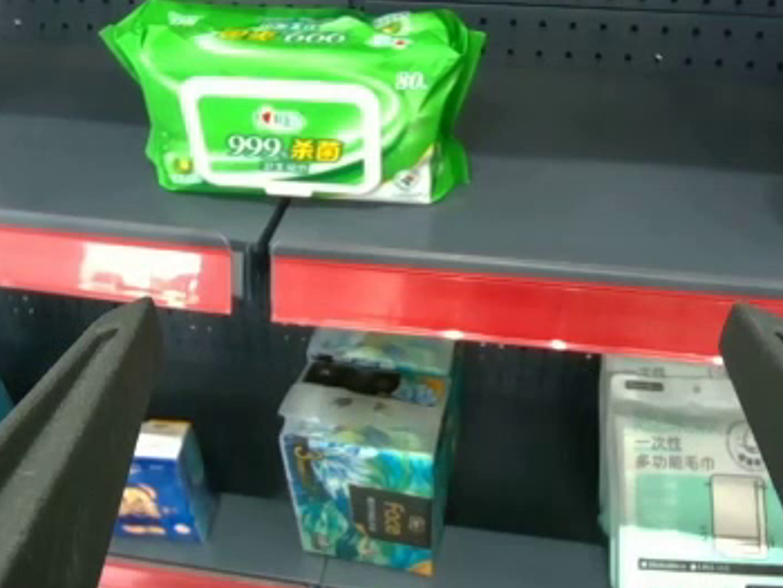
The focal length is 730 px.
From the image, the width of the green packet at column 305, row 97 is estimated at 11.2 cm.
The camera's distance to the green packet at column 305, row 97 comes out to 41.0 cm.
